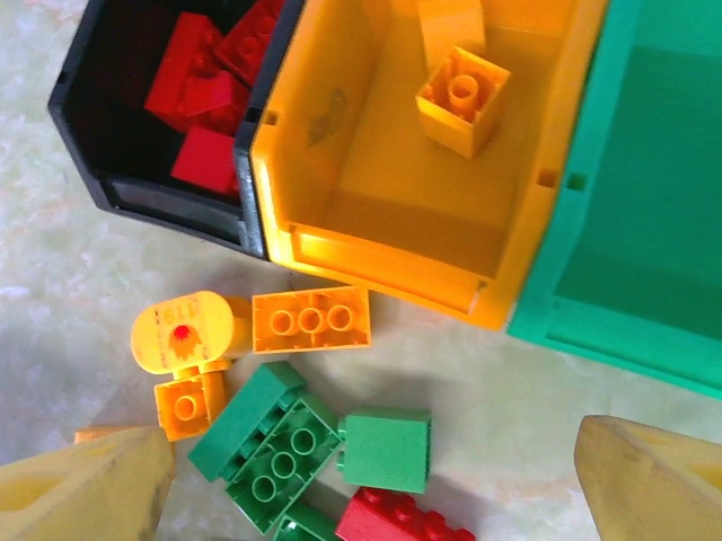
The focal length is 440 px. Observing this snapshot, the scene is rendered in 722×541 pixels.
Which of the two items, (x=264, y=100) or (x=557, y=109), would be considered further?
(x=264, y=100)

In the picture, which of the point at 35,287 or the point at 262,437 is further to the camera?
the point at 35,287

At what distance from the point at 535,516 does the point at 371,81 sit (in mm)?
251

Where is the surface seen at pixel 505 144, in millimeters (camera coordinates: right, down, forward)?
(77, -69, 239)

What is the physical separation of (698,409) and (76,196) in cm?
39.2

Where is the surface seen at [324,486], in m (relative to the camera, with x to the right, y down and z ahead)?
(-0.022, 0.117, 0.237)

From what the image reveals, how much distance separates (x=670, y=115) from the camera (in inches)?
8.78

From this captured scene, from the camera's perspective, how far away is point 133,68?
0.25 metres

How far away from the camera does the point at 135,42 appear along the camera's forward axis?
245mm

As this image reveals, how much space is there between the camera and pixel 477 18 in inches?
8.79

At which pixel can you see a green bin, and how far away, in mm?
(632,282), 215 mm

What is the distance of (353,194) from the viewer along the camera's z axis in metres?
0.25

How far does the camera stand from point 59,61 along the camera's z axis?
329mm

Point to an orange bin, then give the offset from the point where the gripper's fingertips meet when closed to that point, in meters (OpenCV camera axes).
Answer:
(384,214), offset (0.010, -0.068, 0.155)

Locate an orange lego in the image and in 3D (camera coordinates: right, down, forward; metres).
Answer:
(463, 99), at (0.046, -0.080, 0.205)

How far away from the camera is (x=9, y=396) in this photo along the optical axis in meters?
0.29

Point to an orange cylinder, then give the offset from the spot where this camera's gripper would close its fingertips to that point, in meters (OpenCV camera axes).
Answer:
[181, 330], offset (-0.100, -0.004, 0.143)

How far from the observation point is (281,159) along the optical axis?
192 mm

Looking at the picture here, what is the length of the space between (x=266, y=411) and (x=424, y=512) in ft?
0.32

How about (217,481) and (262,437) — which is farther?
(217,481)

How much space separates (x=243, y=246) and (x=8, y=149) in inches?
9.41
